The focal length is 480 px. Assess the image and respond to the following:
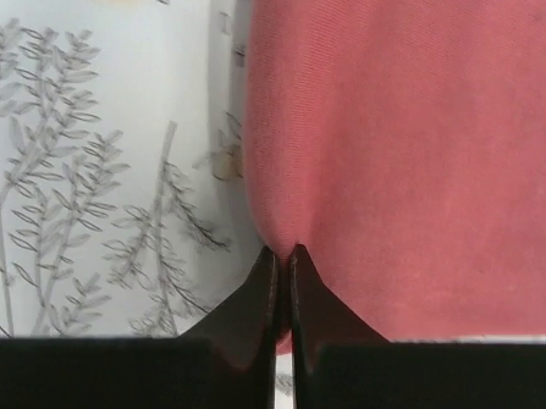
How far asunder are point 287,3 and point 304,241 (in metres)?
0.070

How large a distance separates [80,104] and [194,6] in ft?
0.136

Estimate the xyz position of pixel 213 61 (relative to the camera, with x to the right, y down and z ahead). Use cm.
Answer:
(-1.7, -4.1, 13.7)

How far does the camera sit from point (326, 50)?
0.137 m

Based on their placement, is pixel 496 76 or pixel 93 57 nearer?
pixel 93 57

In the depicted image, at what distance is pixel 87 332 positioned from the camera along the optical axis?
15.4 centimetres

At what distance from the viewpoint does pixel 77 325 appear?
0.499 ft

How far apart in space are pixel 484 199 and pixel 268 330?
0.109 meters

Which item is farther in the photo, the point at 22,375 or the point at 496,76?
the point at 496,76

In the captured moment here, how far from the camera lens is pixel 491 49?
5.84 inches

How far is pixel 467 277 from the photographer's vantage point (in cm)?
17.0

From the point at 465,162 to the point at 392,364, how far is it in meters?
0.139

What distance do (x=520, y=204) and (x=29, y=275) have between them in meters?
0.163

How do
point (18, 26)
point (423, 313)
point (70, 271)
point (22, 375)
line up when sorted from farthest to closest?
1. point (423, 313)
2. point (70, 271)
3. point (18, 26)
4. point (22, 375)

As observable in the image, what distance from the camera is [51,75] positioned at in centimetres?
12.9

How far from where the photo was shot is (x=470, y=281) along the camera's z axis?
171 mm

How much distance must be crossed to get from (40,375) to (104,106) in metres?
0.113

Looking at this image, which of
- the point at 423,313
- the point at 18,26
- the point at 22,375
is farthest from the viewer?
the point at 423,313

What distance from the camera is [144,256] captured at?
0.150 metres

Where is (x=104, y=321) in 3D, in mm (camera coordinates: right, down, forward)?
(-53, 37, 154)

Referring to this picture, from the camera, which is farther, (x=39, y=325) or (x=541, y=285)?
(x=541, y=285)

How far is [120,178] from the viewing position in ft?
0.464

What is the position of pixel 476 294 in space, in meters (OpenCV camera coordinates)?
(0.075, 0.033, 0.174)
